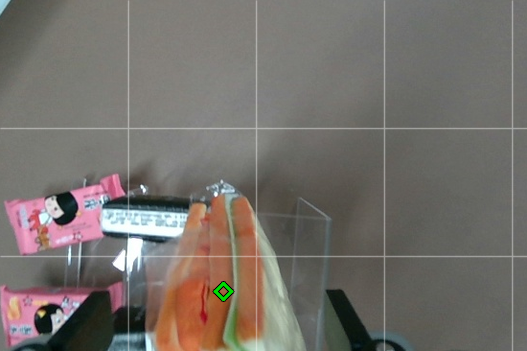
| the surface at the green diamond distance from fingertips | 0.5 centimetres |
